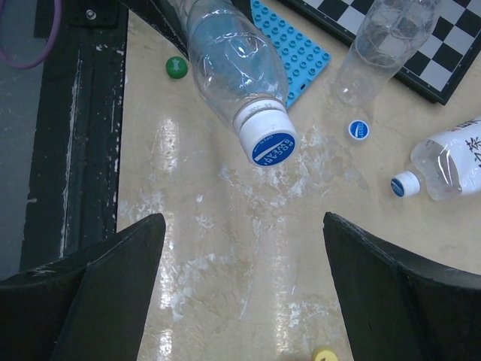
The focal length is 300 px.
To be in line with the bottle at pixel 445,167, the fingertips should slide 23.8 centimetres right.
Looking through the camera, the blue baseplate is about 41.3 centimetres away.
Counting only the direction the gripper points, the bottle at pixel 445,167 is ahead of the jaw tips by 15.8 centimetres.
The axial distance from the jaws to the green cap is 30.7 centimetres.
The left/right displacement of the green cap relative to the tool tip is 9.7 centimetres left.
Relative to the end effector, the blue baseplate falls on the right.
